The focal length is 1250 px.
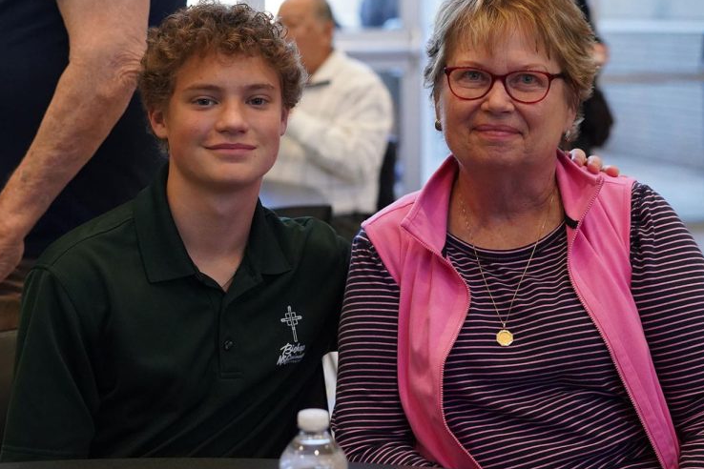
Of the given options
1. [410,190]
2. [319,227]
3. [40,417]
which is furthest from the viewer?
[410,190]

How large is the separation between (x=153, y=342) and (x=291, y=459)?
50 centimetres

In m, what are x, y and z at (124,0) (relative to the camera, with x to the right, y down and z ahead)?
(-0.33, -0.34, 1.81)

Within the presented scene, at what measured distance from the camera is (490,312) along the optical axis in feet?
5.18

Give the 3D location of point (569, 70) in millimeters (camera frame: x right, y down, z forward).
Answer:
(285, -216, 1630)

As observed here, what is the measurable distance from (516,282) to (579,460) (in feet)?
0.77

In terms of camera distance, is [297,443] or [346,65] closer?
[297,443]

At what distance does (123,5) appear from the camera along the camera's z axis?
5.92 ft

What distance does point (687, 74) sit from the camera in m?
7.00

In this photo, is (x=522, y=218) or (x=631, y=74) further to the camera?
(x=631, y=74)

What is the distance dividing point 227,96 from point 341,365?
14.8 inches

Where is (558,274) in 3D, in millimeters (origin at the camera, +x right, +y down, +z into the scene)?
(265, 51, 1602)

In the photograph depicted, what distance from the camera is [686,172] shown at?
730cm

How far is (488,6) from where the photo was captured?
1626 mm

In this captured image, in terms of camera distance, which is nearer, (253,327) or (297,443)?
(297,443)

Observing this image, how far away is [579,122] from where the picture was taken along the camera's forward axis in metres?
1.79

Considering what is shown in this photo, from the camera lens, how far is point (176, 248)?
159cm

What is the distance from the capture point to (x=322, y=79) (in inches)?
156

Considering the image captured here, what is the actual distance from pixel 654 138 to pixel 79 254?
19.8 ft

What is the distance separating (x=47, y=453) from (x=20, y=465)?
0.26m

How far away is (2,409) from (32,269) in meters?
0.19

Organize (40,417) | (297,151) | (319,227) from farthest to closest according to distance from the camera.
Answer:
(297,151), (319,227), (40,417)

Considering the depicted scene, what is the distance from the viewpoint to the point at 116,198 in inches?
77.6
